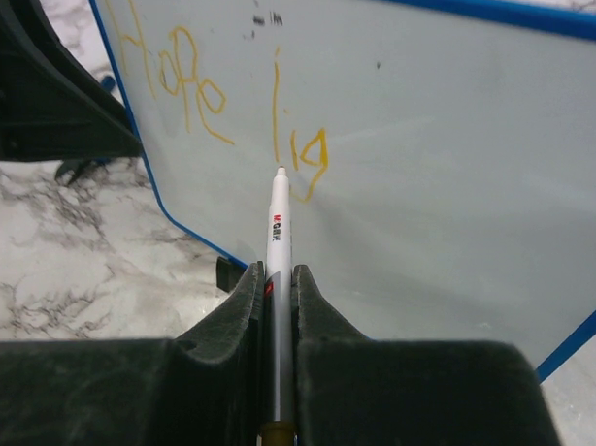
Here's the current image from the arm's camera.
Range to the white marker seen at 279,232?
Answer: That's 153 mm.
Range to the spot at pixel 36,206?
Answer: That's 414 mm.
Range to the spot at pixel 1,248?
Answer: That's 399 mm.
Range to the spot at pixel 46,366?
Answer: That's 33 mm.
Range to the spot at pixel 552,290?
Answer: That's 158 mm.
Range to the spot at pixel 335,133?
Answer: That's 177 mm.
